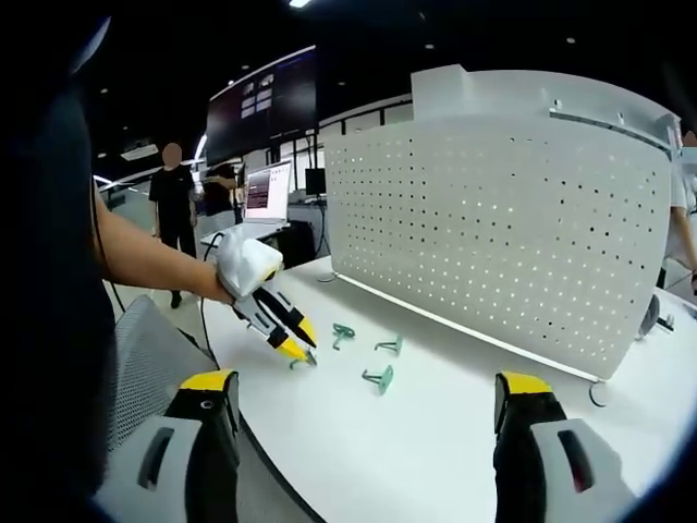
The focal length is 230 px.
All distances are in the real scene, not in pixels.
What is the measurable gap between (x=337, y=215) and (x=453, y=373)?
44.4cm

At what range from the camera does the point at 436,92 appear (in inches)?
85.18

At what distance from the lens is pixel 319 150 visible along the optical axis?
16.669ft

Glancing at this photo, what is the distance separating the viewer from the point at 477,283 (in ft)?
1.138

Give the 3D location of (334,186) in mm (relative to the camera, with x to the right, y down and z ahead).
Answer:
(-65, -200, 545)

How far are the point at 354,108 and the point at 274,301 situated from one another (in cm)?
478.0

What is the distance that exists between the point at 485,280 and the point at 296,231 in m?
2.664

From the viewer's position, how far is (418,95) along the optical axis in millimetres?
2327

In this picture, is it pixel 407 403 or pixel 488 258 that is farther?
pixel 488 258

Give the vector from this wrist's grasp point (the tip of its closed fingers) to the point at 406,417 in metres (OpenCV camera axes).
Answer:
(0.045, 0.131, 0.110)

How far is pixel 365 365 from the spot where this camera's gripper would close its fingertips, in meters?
0.226

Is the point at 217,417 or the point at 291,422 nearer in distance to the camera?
the point at 217,417

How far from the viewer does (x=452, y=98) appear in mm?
2085

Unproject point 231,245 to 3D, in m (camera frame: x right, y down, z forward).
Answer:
(-0.149, -0.025, 0.235)

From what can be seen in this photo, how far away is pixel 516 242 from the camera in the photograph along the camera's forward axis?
0.279 m

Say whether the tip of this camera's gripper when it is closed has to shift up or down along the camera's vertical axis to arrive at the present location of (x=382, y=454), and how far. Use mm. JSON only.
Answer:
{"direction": "down", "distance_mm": 151}

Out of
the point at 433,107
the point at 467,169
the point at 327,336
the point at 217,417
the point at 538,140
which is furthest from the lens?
the point at 433,107

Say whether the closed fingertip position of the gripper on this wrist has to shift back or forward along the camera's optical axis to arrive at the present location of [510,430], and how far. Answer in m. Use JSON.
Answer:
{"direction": "back", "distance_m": 0.070}

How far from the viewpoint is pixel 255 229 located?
80.8 centimetres

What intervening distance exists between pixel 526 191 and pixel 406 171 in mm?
213

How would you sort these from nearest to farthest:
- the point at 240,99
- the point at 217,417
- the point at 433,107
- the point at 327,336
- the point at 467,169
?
the point at 217,417 → the point at 467,169 → the point at 327,336 → the point at 240,99 → the point at 433,107

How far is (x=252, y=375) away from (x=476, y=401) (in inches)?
13.05

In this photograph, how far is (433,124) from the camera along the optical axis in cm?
31.3

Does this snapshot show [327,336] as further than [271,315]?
Yes

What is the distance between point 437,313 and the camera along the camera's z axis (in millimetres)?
428

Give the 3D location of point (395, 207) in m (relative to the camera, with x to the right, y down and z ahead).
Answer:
(0.067, -0.115, 0.430)

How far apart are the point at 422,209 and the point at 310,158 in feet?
18.887
